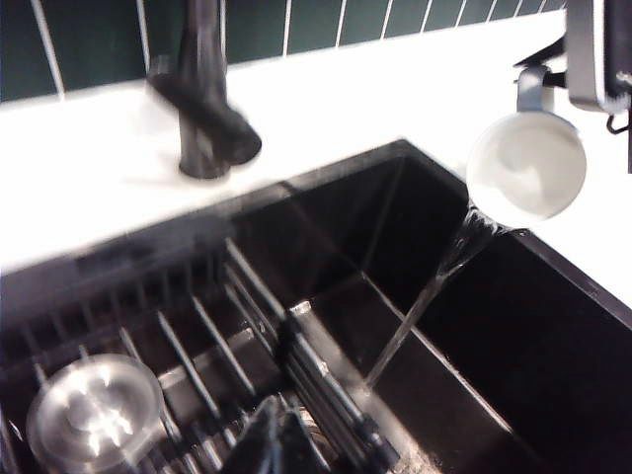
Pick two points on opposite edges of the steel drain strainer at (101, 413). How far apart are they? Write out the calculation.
True span ≈ 9.0 cm
Opposite edges: (28, 413), (163, 413)
Span in pixels = 163 − 28 = 135 px
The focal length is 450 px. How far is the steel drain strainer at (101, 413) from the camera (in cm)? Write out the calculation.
Distance = focal length × true span / span in pixels = 450 × 9.0 / 135 = 30.0 cm
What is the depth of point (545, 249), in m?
0.435
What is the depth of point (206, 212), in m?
0.388
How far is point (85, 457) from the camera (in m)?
0.297
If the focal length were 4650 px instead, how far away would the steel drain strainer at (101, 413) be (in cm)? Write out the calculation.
Distance = focal length × true span / span in pixels = 4650 × 9.0 / 135 = 310.0 cm
